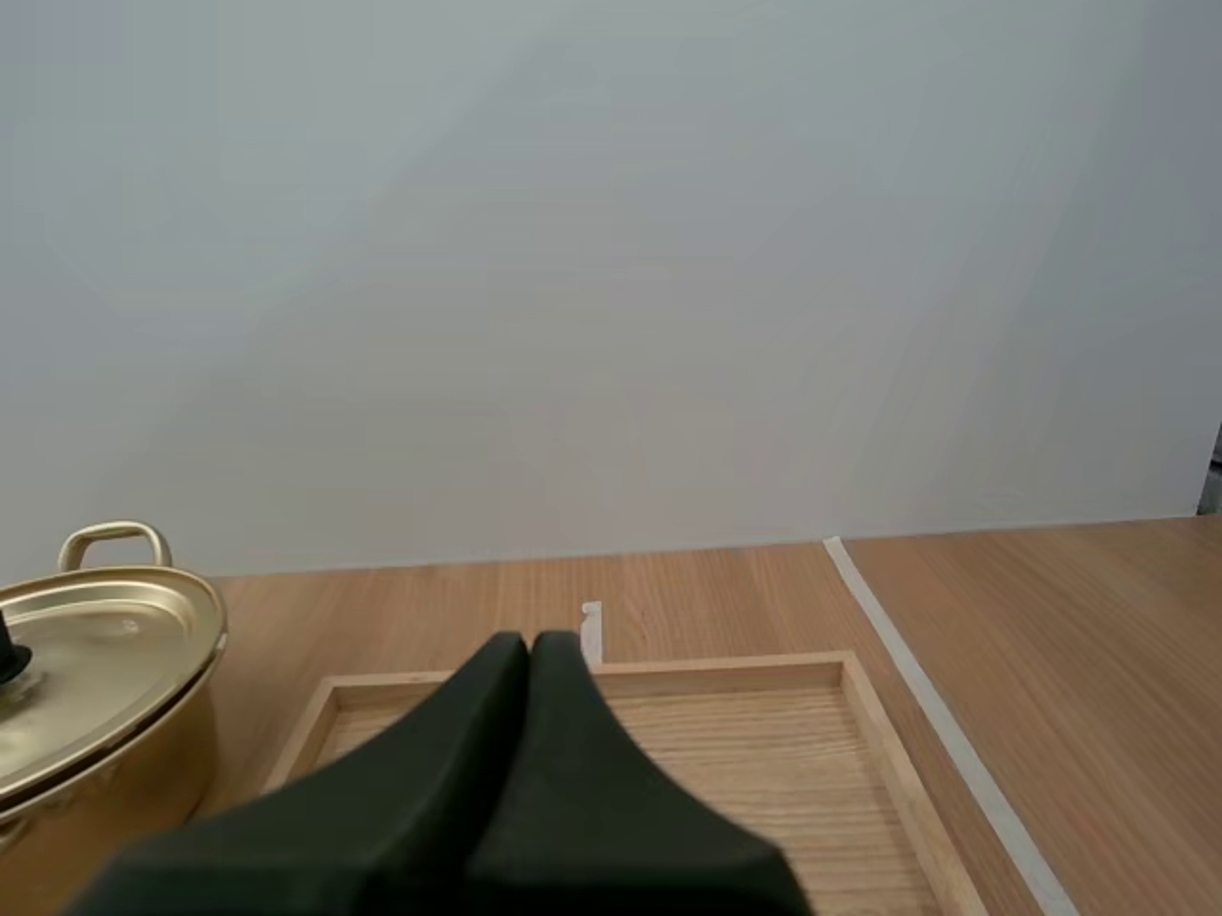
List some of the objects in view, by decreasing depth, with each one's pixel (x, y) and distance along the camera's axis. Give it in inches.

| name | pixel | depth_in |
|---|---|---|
| wooden tray | [802, 752] | 12.6 |
| gold metal pot | [107, 731] | 10.1 |

